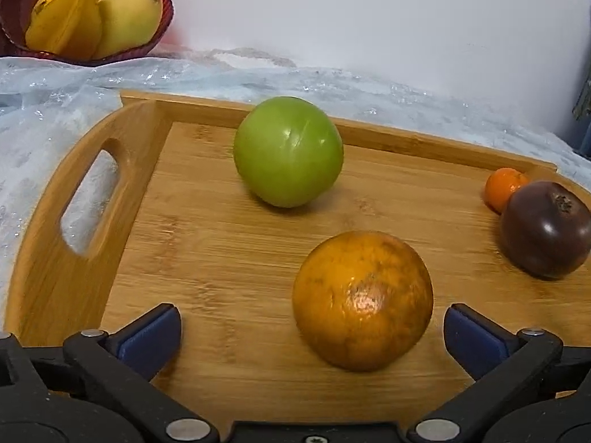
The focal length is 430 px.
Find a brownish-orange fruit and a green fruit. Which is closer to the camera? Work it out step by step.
Brownish-orange fruit: pixel (363, 298), depth ≈ 14.4 cm
Green fruit: pixel (287, 149), depth ≈ 21.3 cm
Comparison: 14.4 < 21.3
Closer to the camera: brownish-orange fruit
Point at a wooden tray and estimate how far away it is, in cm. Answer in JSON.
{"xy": [182, 234], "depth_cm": 21.0}
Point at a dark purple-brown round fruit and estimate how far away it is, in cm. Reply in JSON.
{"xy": [546, 226], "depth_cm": 22.6}
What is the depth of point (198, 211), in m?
0.23
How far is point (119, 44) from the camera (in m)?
0.40
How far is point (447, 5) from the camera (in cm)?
59.7
